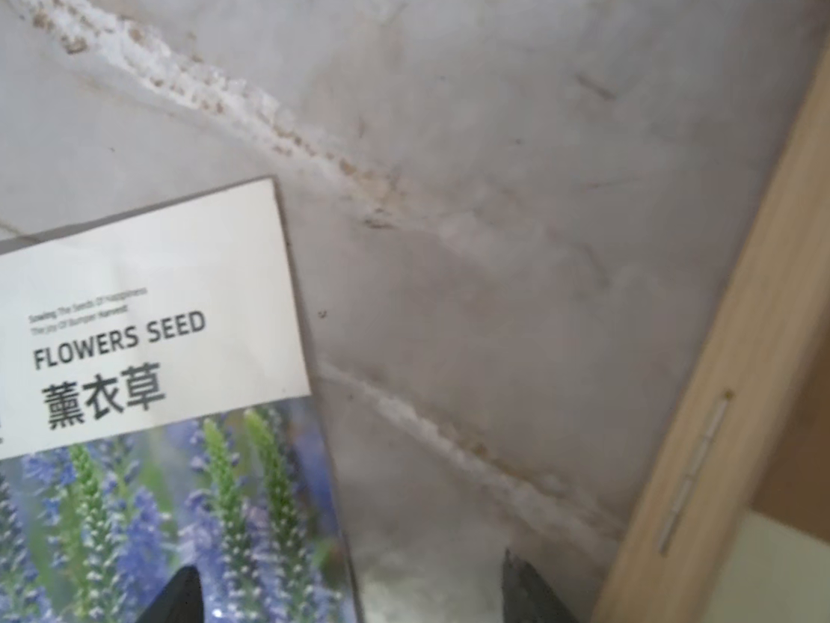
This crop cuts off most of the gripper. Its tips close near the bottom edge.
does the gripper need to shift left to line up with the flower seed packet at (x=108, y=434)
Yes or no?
Yes

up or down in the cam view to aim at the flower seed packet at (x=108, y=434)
Up

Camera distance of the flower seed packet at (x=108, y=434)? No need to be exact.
About 11 centimeters

